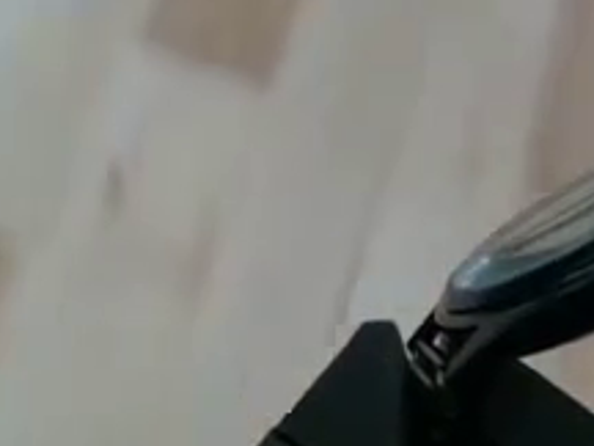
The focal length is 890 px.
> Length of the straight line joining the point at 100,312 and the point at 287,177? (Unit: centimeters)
~7 cm
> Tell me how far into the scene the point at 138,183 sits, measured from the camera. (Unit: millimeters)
~272 mm
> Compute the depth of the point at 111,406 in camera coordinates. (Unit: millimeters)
~245 mm
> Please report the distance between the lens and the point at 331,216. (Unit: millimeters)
~276 mm
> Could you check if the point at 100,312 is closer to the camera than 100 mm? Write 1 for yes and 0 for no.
0
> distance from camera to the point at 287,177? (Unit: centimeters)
~28 cm
